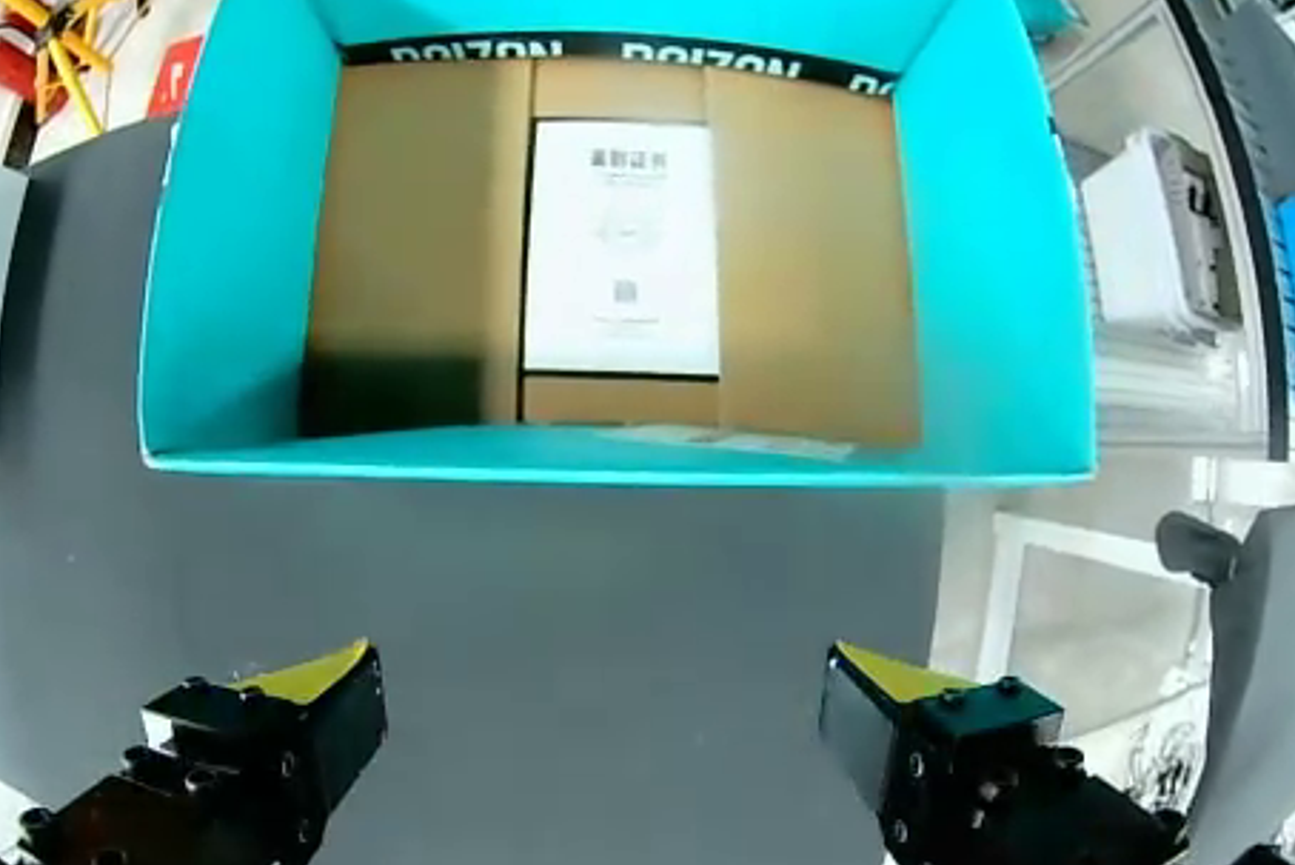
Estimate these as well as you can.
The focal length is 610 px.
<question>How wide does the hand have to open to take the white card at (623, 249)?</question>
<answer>11.5 cm</answer>
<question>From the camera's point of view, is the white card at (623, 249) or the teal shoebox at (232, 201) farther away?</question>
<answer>the white card</answer>
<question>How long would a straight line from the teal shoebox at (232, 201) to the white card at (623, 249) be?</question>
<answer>22.4 cm</answer>
